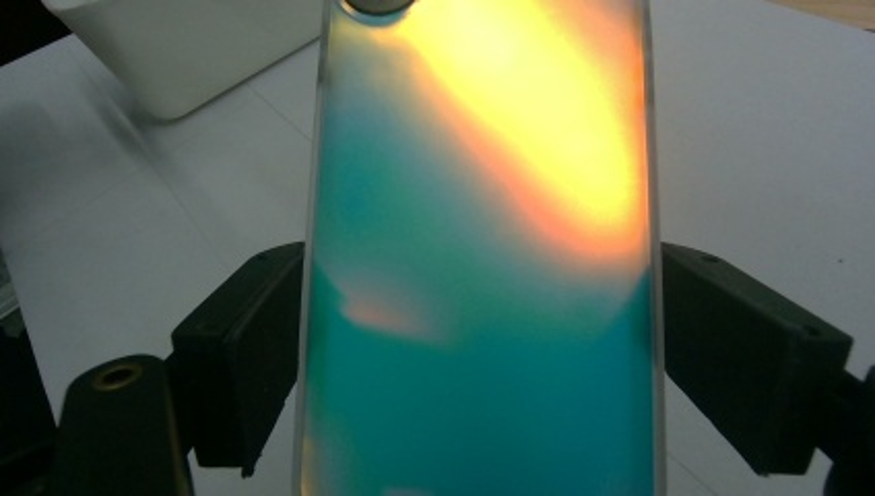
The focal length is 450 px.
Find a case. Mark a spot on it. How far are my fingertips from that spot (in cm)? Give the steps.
Where the fingertips would meet: at (472, 273), depth ≈ 11.2 cm
Case: at (485, 236), depth ≈ 8.3 cm
Ahead = object depth - fingertip depth = 8.3 - 11.2 = -2.9 cm
Right of the fingertips ≈ 0.0 cm
Down from the fingertips ≈ -0.9 cm
Distance = sqrt(ahead^2 + right^2 + down^2) = sqrt((-2.9)^2 + 0.0^2 + (-0.9)^2) = 3.0 cm
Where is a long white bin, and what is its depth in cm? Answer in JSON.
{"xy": [188, 50], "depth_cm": 30.7}
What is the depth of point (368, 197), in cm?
8.3
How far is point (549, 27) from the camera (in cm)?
8.9
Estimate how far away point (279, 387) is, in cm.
7.7
